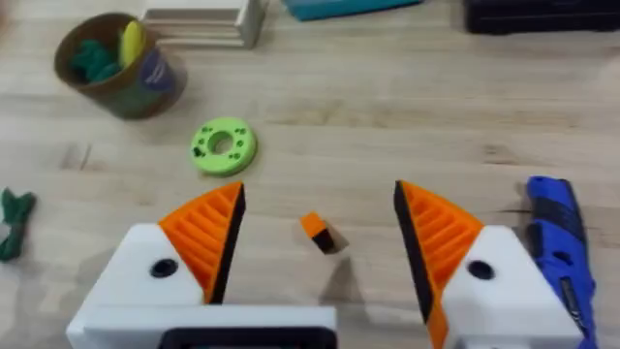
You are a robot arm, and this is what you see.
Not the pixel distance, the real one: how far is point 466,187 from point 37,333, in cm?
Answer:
55.8
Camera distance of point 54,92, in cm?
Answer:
60.5
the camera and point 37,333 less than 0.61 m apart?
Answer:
Yes.
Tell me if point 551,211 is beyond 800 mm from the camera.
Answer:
No.
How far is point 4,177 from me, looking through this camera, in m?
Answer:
0.547
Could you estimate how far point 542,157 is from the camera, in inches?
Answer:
16.7
